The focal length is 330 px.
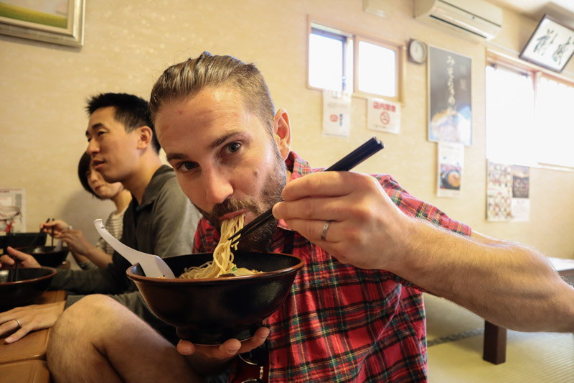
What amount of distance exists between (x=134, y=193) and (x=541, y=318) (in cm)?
224

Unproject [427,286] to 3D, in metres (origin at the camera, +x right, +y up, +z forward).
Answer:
(0.35, -0.24, 0.83)

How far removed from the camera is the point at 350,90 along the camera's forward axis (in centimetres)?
406

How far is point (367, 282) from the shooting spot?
1030mm

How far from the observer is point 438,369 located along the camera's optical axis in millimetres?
2428

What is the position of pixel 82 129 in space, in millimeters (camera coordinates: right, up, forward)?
(-1770, 535, 2883)

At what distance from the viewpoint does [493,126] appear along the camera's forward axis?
5.20 metres

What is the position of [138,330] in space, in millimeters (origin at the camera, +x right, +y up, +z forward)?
(-520, -488, 1166)

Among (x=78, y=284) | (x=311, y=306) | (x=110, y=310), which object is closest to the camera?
(x=311, y=306)

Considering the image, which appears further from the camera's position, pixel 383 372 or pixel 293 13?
pixel 293 13

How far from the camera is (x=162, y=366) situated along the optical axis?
1116 mm

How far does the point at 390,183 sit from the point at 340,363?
0.56m

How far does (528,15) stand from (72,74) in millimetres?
6491

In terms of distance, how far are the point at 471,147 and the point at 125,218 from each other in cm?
471

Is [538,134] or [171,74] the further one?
[538,134]

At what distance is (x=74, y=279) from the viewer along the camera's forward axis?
6.40 feet

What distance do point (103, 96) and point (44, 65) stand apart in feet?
3.39

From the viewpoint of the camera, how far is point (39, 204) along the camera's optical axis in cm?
279

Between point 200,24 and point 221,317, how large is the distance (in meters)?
3.27

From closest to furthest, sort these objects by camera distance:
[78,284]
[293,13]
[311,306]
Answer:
[311,306], [78,284], [293,13]

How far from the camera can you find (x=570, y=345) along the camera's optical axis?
288 centimetres

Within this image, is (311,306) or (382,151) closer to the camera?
(311,306)

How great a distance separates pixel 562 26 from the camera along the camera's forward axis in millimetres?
5254
